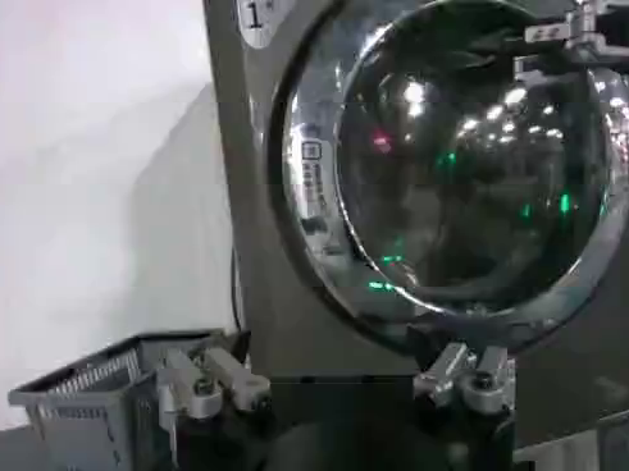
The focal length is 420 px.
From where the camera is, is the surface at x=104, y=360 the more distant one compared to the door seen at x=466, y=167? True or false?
True.

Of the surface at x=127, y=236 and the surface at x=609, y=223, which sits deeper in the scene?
The surface at x=127, y=236.

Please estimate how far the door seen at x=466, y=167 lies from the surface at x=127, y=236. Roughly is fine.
98 centimeters.

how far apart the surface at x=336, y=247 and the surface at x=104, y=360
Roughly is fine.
74 centimeters.

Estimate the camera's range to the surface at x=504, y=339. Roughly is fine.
60 centimeters.

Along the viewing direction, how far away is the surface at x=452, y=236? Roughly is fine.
64 centimeters.

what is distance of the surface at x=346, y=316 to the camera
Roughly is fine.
58 centimeters.

